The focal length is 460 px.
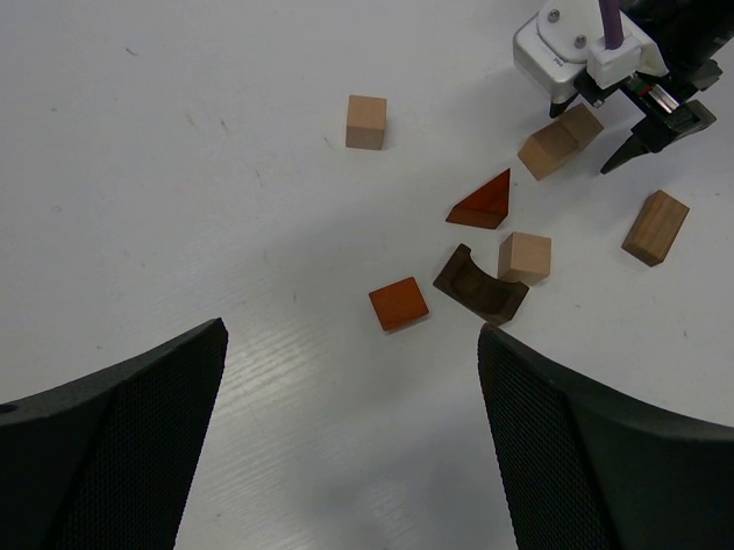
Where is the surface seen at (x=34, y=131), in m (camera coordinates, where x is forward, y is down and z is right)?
(0.363, -0.115, -0.268)

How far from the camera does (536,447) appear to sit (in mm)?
95

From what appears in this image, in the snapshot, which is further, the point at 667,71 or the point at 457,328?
the point at 457,328

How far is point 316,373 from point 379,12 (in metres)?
0.336

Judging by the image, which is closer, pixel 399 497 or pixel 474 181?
pixel 399 497

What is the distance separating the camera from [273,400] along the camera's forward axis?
1.047 ft

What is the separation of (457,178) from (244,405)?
244 millimetres

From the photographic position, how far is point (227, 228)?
13.89 inches

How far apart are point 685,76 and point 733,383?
0.793 ft

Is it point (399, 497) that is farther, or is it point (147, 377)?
point (399, 497)

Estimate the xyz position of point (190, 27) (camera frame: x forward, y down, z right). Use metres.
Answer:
(0.403, -0.221, -0.158)

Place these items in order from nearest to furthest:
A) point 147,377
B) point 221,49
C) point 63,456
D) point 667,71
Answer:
point 63,456, point 147,377, point 667,71, point 221,49

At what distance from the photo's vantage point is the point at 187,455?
0.395 feet

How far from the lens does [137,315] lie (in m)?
0.329

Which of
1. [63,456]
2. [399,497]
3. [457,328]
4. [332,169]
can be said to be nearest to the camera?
[63,456]

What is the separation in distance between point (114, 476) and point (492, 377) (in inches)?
3.73

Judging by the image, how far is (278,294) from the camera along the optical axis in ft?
1.119

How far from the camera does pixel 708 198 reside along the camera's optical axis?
0.396 m

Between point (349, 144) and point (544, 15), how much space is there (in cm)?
18.4

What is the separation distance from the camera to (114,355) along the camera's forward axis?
319 millimetres

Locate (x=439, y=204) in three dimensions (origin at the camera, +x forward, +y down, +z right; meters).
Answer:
(0.373, -0.058, 0.059)

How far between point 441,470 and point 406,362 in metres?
0.078

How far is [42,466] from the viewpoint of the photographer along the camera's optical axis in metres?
0.068
